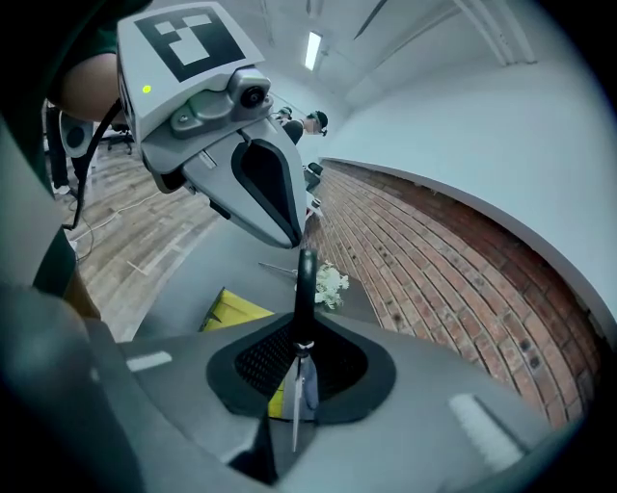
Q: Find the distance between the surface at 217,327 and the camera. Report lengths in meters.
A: Roughly 0.248 m.
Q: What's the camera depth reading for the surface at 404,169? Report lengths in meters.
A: Roughly 0.784 m.
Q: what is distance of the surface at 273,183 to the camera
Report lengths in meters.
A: 0.124 m, roughly.
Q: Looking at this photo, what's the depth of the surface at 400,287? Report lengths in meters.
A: It's roughly 0.640 m from the lens.
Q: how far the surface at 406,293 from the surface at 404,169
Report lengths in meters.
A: Roughly 0.752 m in a straight line.
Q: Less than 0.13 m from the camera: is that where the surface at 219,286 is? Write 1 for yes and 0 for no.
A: 0
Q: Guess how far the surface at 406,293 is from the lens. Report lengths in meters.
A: The depth is 0.601 m.
